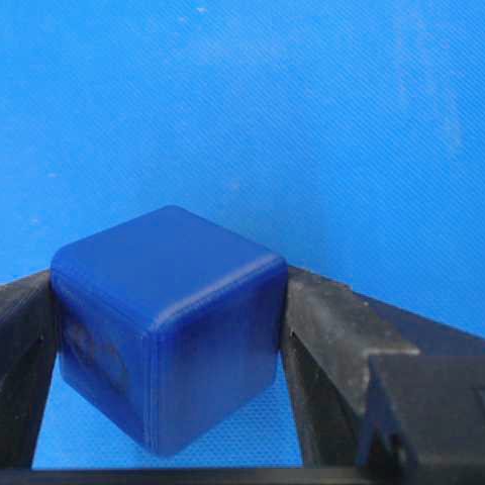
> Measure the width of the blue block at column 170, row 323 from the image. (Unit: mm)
roughly 56 millimeters
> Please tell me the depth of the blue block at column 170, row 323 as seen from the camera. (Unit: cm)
roughly 12.4 centimeters
